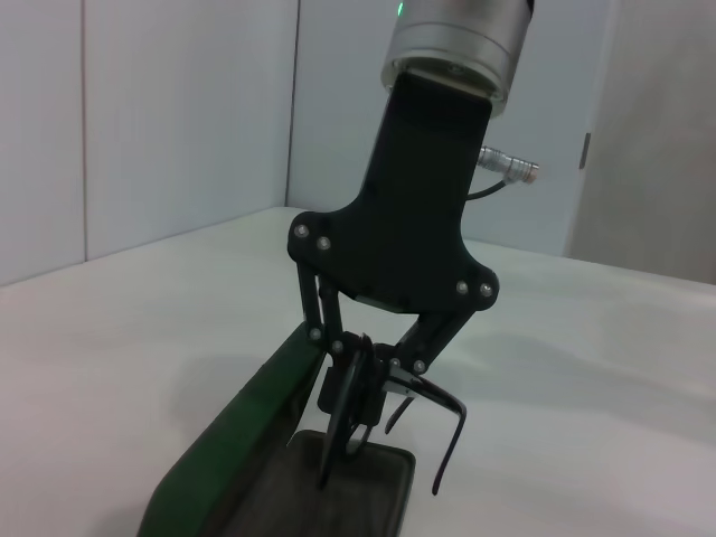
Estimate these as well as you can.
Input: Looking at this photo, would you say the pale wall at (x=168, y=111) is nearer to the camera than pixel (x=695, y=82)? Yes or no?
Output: Yes
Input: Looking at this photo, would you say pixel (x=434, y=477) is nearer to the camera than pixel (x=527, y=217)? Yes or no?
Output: Yes
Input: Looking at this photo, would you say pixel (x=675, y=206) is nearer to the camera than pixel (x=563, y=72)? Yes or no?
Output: No
